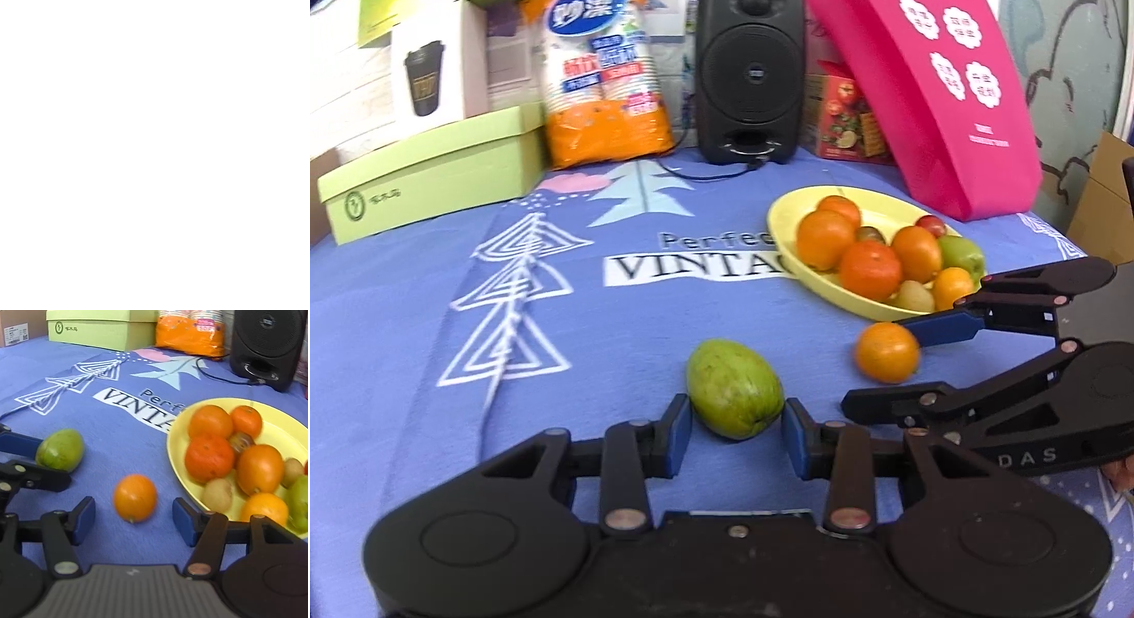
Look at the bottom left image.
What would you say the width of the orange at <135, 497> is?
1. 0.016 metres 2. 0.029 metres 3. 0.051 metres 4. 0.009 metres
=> 2
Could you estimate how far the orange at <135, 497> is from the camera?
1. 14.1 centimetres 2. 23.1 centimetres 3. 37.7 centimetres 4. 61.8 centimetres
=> 1
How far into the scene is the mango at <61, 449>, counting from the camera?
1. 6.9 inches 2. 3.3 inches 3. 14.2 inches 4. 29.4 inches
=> 1
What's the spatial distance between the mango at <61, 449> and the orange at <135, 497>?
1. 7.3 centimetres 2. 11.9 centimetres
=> 1
